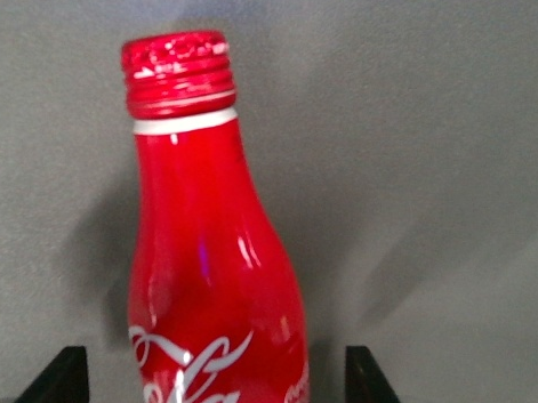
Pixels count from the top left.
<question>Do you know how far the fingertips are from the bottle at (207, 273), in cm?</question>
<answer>6.0cm.</answer>
